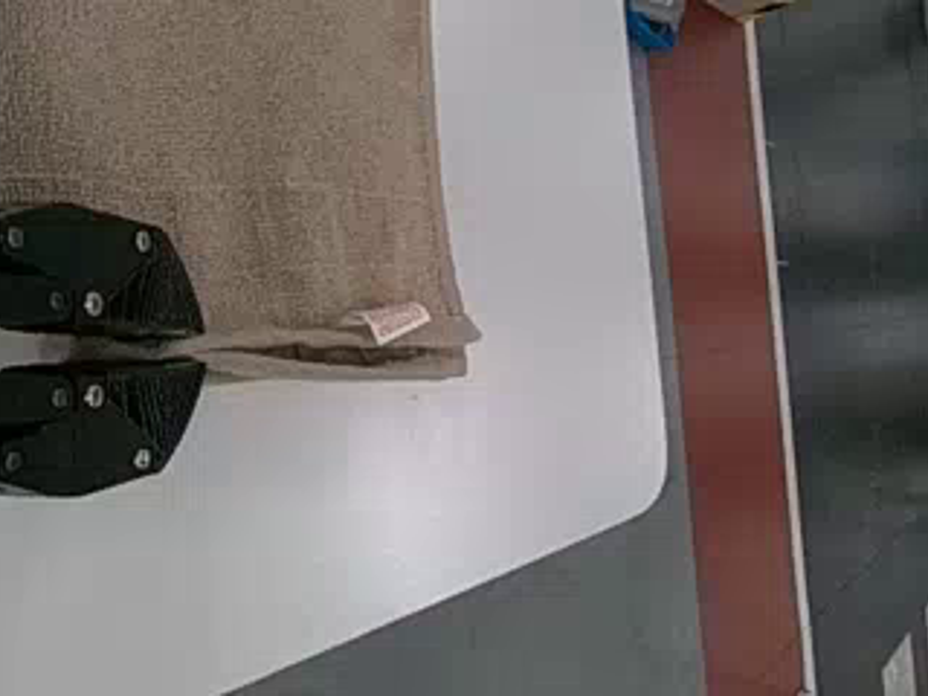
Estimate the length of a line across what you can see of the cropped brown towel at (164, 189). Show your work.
Real size ≈ 17.7 cm
Edge pixels: (4, 189), (439, 189)
Size in the image = 439 - 4 = 435 px
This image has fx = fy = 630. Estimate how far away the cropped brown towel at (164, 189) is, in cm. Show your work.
Distance = focal length × real size / size in the image = 630 × 17.7 / 435 = 25.6 cm
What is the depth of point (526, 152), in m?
0.361
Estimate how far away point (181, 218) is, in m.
0.230
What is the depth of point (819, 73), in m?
3.247
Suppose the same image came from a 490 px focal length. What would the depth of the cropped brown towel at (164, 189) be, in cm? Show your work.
Distance = focal length × real size / size in the image = 490 × 17.7 / 435 = 19.9 cm
